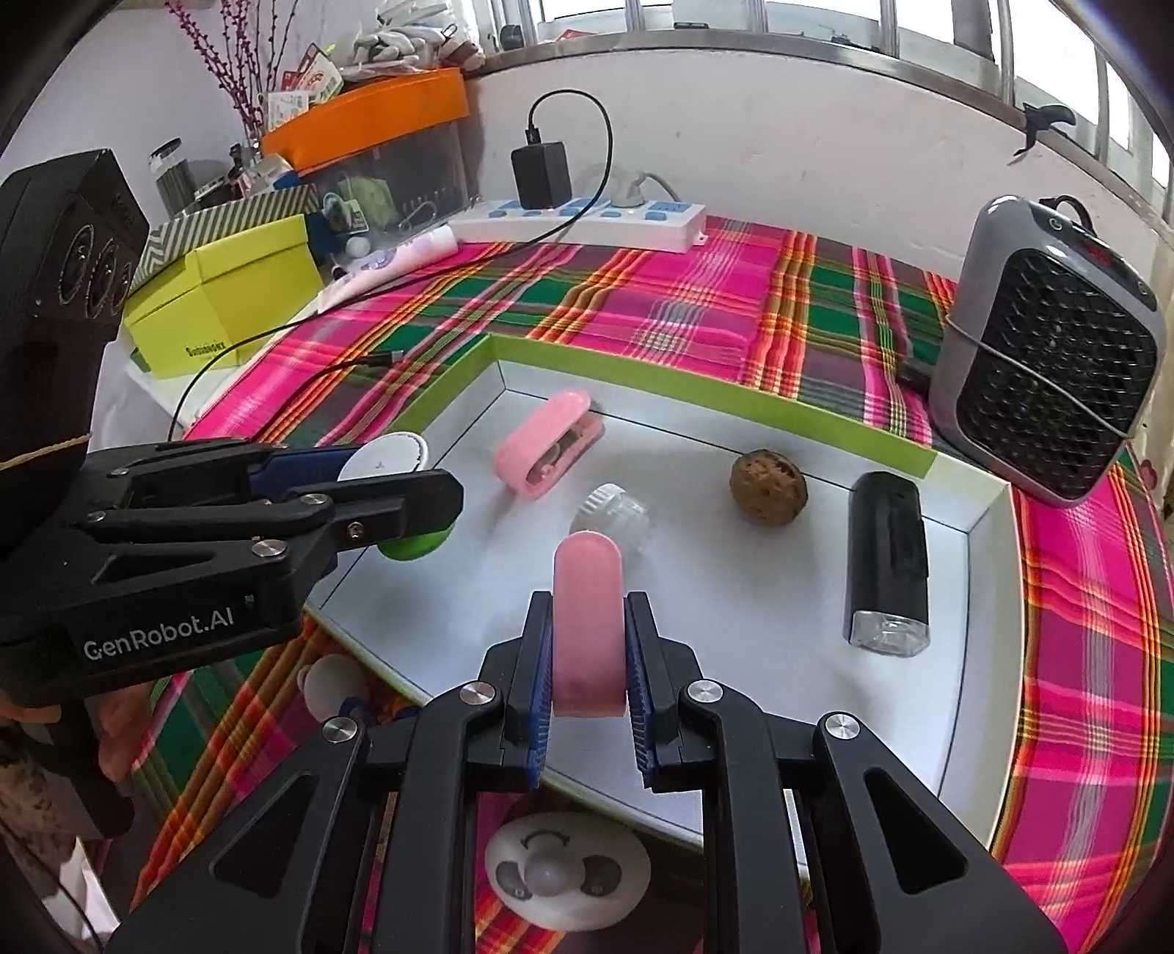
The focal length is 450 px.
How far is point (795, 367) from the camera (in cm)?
21.4
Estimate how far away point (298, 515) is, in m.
0.085
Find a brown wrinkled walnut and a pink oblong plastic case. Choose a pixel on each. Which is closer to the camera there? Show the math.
Brown wrinkled walnut: at (769, 486), depth ≈ 14.4 cm
Pink oblong plastic case: at (547, 442), depth ≈ 16.9 cm
Depths: 14.4 < 16.9
Closer to the camera: brown wrinkled walnut
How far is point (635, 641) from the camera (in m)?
0.096
